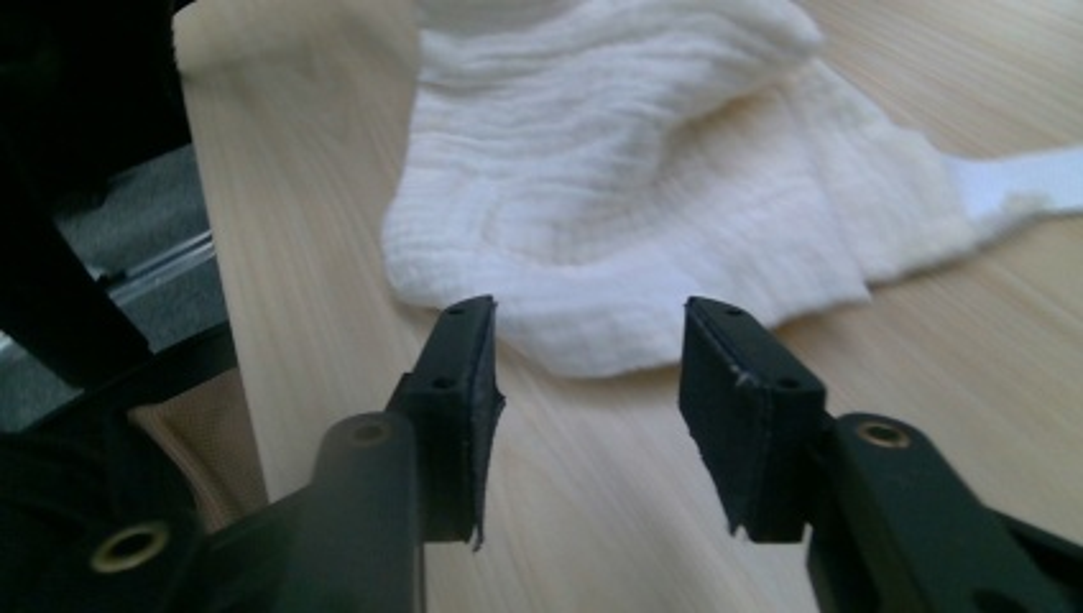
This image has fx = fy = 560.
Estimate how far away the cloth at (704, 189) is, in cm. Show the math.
Actual size: about 21.0 cm
Edge pixels: (399, 189), (959, 189)
Apparent size = 959 - 399 = 560 px
Distance from the camera = focal length * actual size / apparent size = 560 * 21.0 / 560 = 21.0 cm
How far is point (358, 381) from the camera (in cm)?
18.6
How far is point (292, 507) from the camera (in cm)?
6.3
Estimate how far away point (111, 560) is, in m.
0.05
